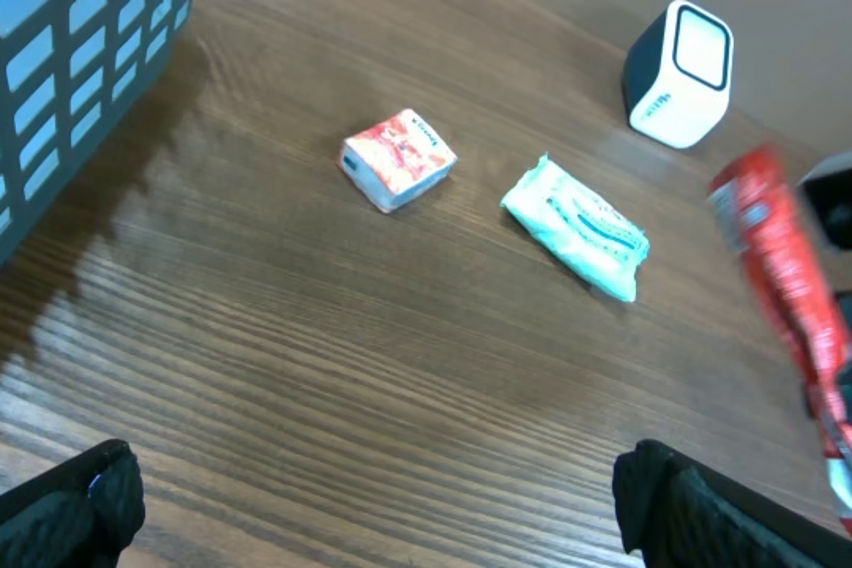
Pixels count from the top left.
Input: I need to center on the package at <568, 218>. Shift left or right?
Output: right
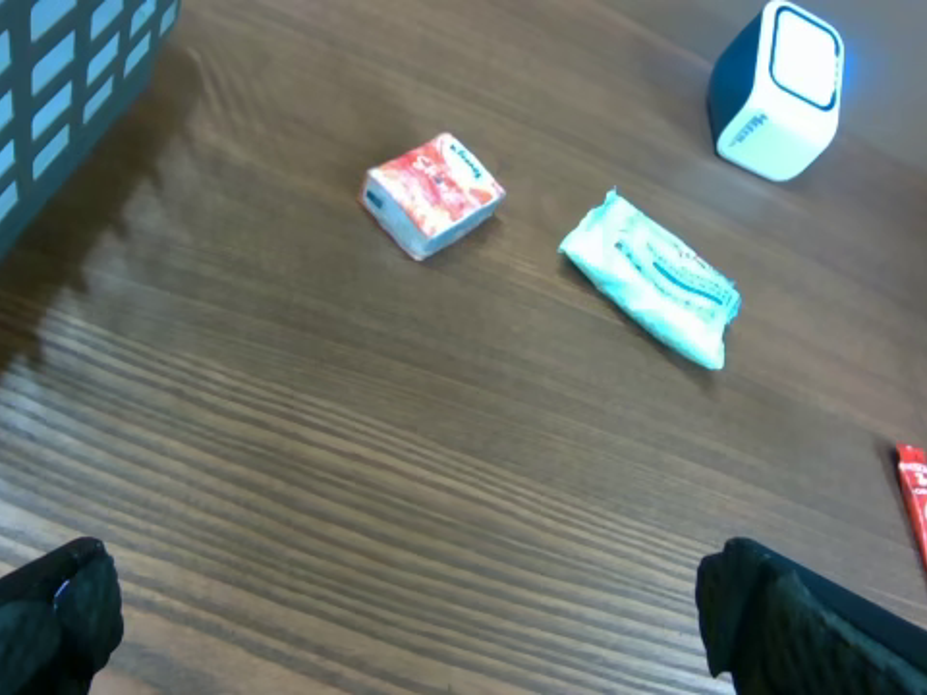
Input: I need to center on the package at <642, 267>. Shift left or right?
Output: right
